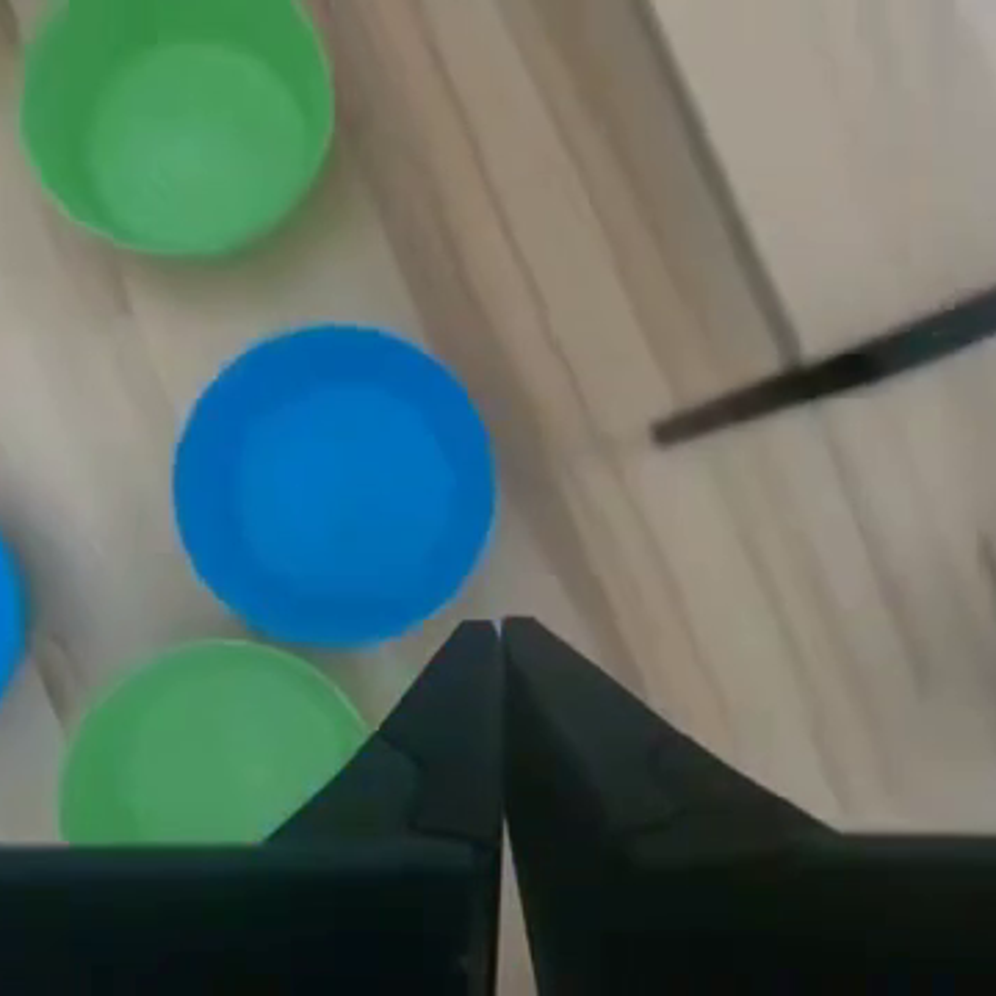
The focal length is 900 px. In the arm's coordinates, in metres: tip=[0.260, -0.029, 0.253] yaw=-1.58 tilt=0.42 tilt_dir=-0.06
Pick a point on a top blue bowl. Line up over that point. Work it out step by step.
Top blue bowl: pixel (333, 488)
Going straight down, the gripper lands at: (432, 587)
Offset right in the picture ≈ -0.040 m
Offset up in the picture ≈ 0.041 m
Picture right, in the arm's axes = (cos(yaw), sin(yaw)) = (cos(-1.58), sin(-1.58)) = (-0.009, -1.000)
Picture up, in the arm's axes = (-sin(yaw), cos(yaw)) = (1.000, -0.009)
Move = offset right · picture right + offset up · picture up = -0.040 · (-0.009, -1.000) + 0.041 · (1.000, -0.009) = (0.041, 0.040) m
Goal = tip + move = (0.260, -0.029) + (0.041, 0.040) = (0.301, 0.011) m
Length of the move = √(0.041² + 0.040²) = 0.057 m
Lined up already (within 0.02 m)? 0.057 ≥ 0.02, so no
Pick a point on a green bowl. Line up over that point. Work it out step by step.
Green bowl: pixel (181, 112)
Going straight down, the gripper lands at: (432, 587)
Offset right in the picture ≈ -0.105 m
Offset up in the picture ≈ 0.198 m
Picture right, in the arm's axes = (cos(yaw), sin(yaw)) = (cos(-1.58), sin(-1.58)) = (-0.009, -1.000)
Picture up, in the arm's axes = (-sin(yaw), cos(yaw)) = (1.000, -0.009)
Move = offset right · picture right + offset up · picture up = -0.105 · (-0.009, -1.000) + 0.198 · (1.000, -0.009) = (0.199, 0.103) m
Goal = tip + move = (0.260, -0.029) + (0.199, 0.103) = (0.459, 0.074) m
Length of the move = √(0.199² + 0.103²) = 0.224 m
Lined up already (within 0.02 m)? 0.224 ≥ 0.02, so no
